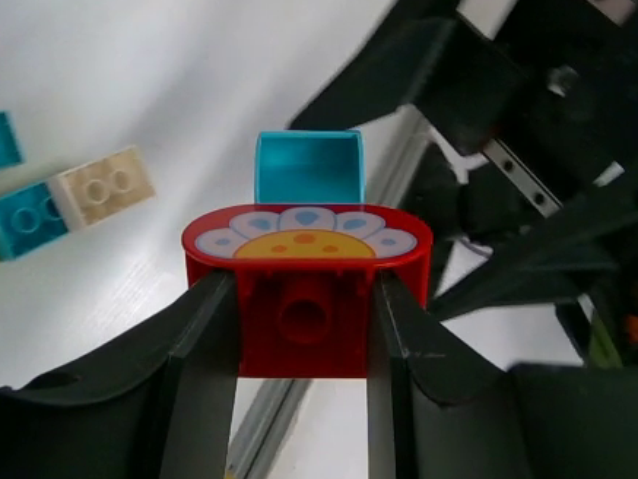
**What's the distance between the surface at x=21, y=329 and the desk at x=145, y=19? Use a full sentence.**
Going straight from the surface at x=21, y=329 to the desk at x=145, y=19 covers 9.3in.

**8.3in — is the desk at x=145, y=19 closer than that to the camera?**
no

**Answer this for the image: the surface at x=307, y=354 closer to the camera than the surface at x=193, y=15?**
yes

**How much deeper does the surface at x=600, y=43 sit in the image than the surface at x=416, y=476? Use a full sentence.**
Along the optical axis, the surface at x=600, y=43 is offset behind the surface at x=416, y=476 by 5.9in.

**From where this photo was taken, how far away is the surface at x=40, y=173? Use a full sentence.**
The distance between the lens and the surface at x=40, y=173 is 14.0in.

**Any idea how far the surface at x=40, y=173 is from the surface at x=142, y=419? Use a full sentence.**
Going straight from the surface at x=40, y=173 to the surface at x=142, y=419 covers 13.1in.

